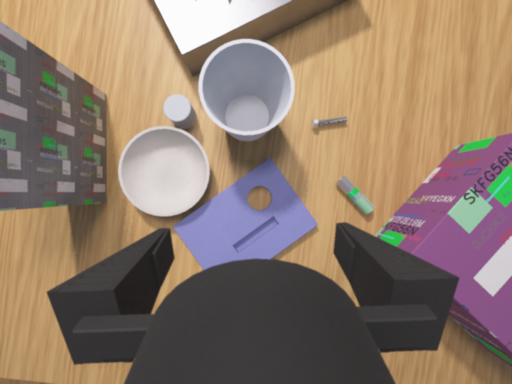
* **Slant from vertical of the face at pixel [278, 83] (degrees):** 8 degrees
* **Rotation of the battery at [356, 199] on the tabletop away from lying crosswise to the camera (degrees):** 47 degrees
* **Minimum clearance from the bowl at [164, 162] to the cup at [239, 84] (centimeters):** 3.0 centimeters
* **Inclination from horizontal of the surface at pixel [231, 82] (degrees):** 82 degrees
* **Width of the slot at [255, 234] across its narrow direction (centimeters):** 1.1 centimeters
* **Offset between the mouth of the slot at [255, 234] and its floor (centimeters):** 0.7 centimeters
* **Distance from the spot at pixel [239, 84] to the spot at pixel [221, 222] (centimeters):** 15.4 centimeters
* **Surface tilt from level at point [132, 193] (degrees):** 60 degrees
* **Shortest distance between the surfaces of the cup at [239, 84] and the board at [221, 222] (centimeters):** 2.6 centimeters
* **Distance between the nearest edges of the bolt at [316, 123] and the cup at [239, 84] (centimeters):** 4.6 centimeters
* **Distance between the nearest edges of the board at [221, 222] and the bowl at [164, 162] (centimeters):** 1.1 centimeters
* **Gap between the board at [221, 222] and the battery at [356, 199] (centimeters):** 4.6 centimeters
